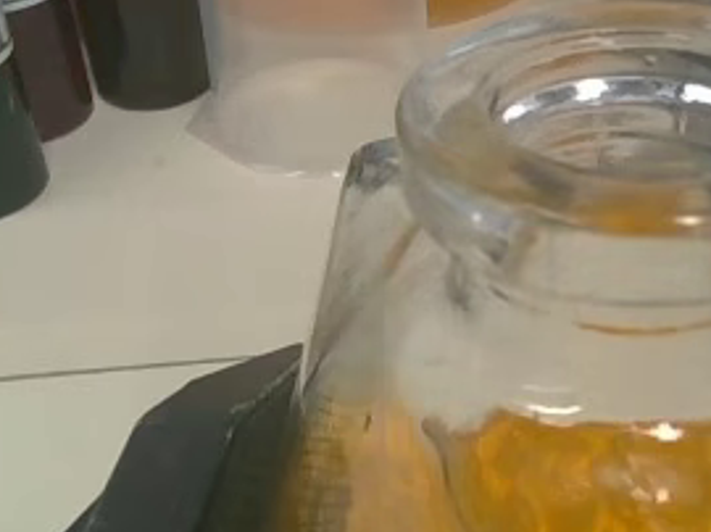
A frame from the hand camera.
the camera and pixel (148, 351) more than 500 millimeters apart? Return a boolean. false
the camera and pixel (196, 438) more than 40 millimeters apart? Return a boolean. true
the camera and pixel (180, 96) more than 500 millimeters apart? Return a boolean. false
